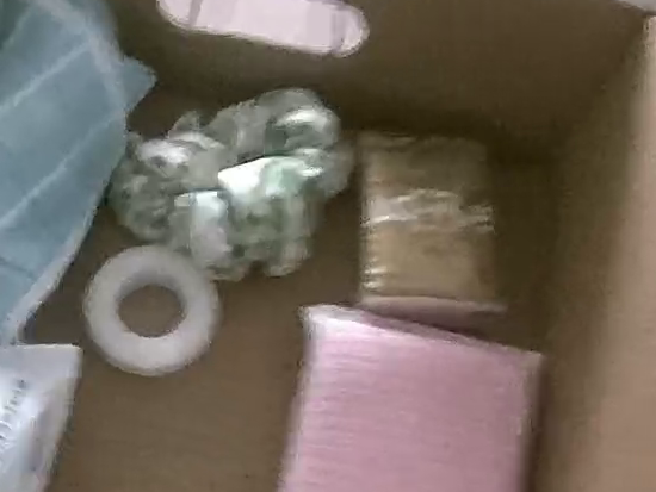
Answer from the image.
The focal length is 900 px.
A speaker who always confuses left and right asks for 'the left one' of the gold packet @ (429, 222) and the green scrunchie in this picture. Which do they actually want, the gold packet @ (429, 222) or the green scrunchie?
the gold packet
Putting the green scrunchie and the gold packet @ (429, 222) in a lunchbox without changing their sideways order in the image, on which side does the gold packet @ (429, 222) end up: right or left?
right
